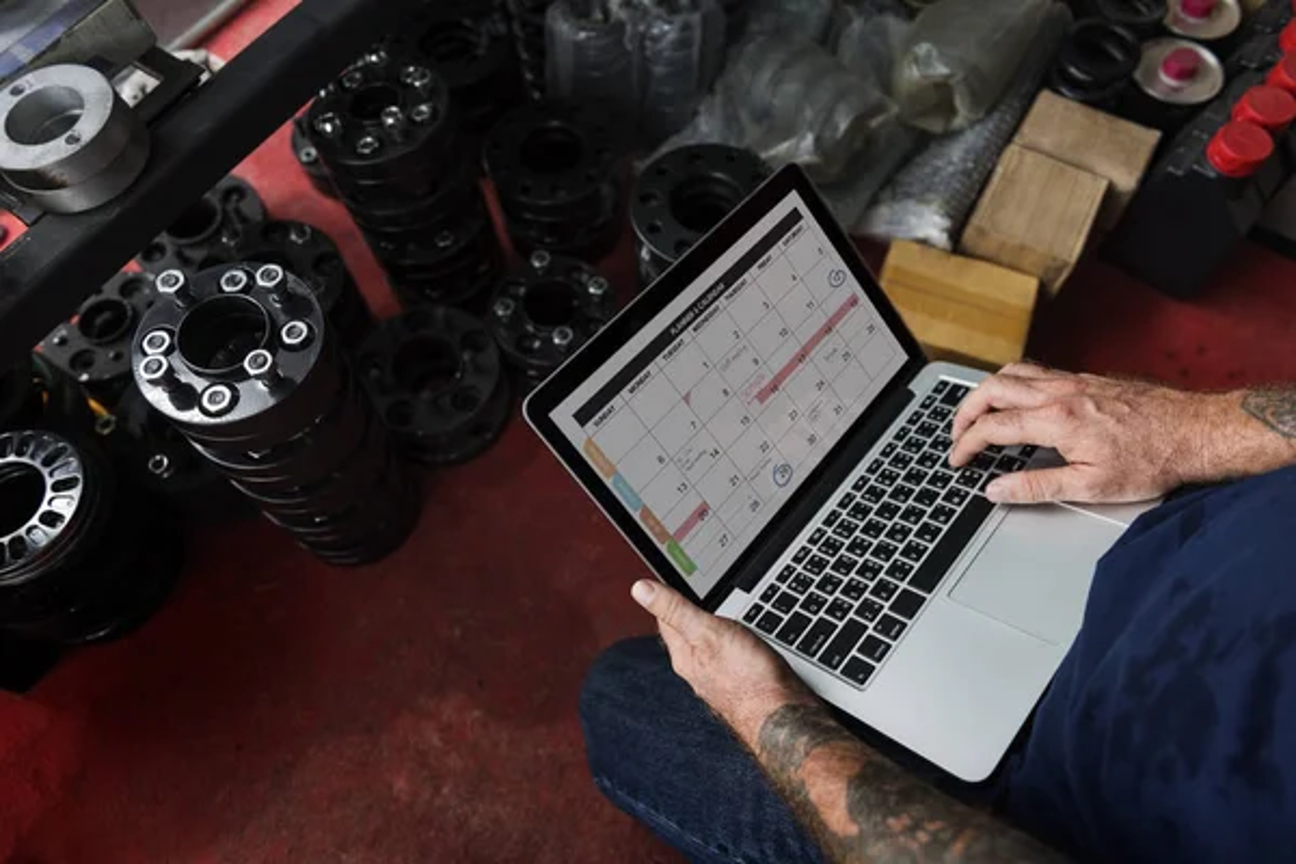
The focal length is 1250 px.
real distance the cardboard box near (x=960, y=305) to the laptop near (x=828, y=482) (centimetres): 45.4
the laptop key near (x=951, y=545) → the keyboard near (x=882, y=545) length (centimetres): 5.4
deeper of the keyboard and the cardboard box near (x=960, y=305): cardboard box
